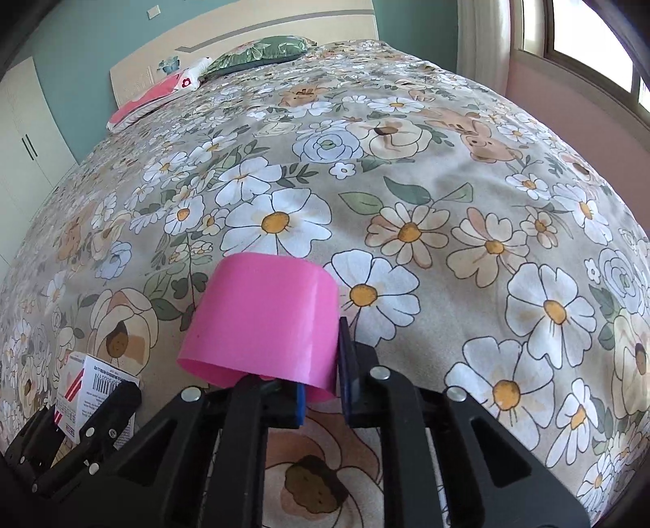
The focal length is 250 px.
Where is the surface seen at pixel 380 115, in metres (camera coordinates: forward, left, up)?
(0.270, -0.074, 0.192)

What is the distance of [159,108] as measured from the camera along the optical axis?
0.86m

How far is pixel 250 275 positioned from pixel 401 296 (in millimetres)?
78

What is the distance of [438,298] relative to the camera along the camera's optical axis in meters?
0.12

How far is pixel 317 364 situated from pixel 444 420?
0.05m

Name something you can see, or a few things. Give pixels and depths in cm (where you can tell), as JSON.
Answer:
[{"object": "box", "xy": [85, 382]}, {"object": "pink plastic cup", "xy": [264, 325], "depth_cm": 8.6}]

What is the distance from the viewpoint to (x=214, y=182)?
0.741 feet

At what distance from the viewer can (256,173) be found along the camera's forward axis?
22.0 cm

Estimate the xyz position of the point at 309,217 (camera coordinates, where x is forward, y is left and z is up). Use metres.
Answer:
(0.174, 0.009, 0.035)

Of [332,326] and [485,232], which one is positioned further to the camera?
[485,232]

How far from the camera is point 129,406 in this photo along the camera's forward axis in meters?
0.10

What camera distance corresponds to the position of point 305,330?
90 millimetres

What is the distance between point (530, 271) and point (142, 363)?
0.25 m

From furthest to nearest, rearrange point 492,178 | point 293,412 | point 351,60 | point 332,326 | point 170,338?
point 351,60
point 492,178
point 170,338
point 332,326
point 293,412

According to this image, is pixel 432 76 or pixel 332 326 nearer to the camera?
pixel 332 326

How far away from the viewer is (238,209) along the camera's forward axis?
0.19 meters

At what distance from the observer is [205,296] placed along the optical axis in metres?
0.10

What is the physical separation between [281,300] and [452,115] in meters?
0.33
